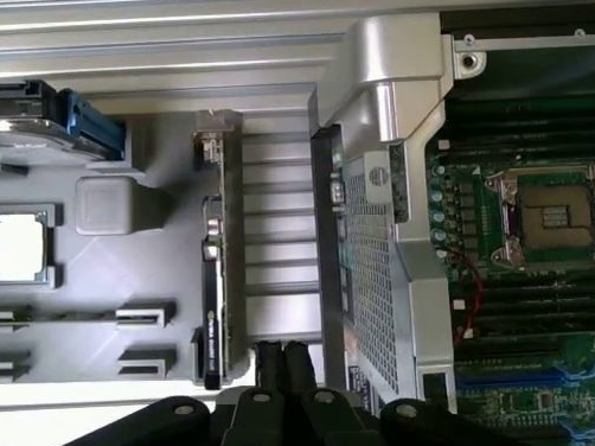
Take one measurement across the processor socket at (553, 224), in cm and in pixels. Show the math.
True span: about 7.2 cm
Endpoints: (550, 167), (556, 263)
Span in the image = sqrt((556 - 550)^2 + (263 - 167)^2) = 96 px
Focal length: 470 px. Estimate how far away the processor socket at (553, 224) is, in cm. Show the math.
Distance from the camera = focal length * true span / span in the image = 470 * 7.2 / 96 = 35.2 cm
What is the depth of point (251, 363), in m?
0.367
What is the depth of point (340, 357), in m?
0.345
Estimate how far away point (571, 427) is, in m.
0.338
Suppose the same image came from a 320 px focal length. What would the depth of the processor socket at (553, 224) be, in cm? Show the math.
Distance from the camera = focal length * true span / span in the image = 320 * 7.2 / 96 = 24.0 cm
